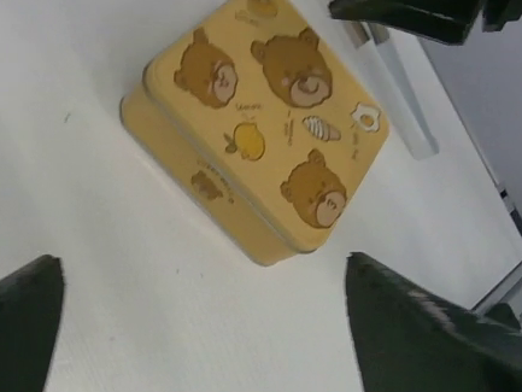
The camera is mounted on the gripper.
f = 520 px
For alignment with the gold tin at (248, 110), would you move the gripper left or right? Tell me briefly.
Pretty sure it's right.
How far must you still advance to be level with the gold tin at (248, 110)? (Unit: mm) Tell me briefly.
About 222mm.
